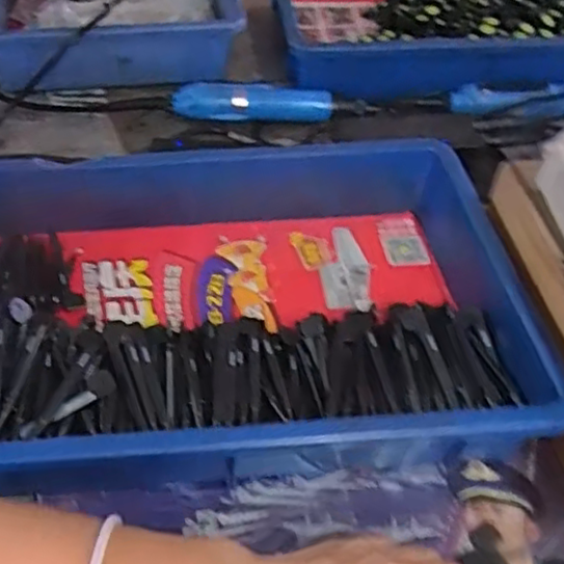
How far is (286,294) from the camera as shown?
58.3cm

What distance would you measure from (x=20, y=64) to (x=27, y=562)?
57.2cm

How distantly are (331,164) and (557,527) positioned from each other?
1.074 feet

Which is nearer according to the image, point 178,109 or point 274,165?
point 274,165

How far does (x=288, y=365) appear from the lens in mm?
505

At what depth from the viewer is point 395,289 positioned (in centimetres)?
60.2

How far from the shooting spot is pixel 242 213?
0.63 m

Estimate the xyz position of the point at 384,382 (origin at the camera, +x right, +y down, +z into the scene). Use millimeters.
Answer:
(69, 71, 490)

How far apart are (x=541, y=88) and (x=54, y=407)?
1.909 ft

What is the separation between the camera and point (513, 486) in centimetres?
48.5

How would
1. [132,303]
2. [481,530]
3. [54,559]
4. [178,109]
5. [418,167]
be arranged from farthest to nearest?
[178,109]
[418,167]
[132,303]
[481,530]
[54,559]

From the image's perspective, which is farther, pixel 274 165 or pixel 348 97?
pixel 348 97

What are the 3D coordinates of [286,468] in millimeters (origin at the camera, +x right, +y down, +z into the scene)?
(1, 128, 469)

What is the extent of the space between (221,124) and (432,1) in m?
0.34

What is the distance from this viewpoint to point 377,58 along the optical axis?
740mm

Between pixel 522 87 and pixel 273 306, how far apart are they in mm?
381

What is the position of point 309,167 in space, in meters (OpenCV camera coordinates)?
(0.021, -0.097, 0.608)

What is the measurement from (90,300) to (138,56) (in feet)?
1.08

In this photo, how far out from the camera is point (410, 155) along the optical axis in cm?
61.3

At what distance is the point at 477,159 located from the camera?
68.8cm

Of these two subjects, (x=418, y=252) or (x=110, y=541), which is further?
(x=418, y=252)

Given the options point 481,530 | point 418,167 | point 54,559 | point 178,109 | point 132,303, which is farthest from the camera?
point 178,109

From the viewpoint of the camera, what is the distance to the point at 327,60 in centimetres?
72.9
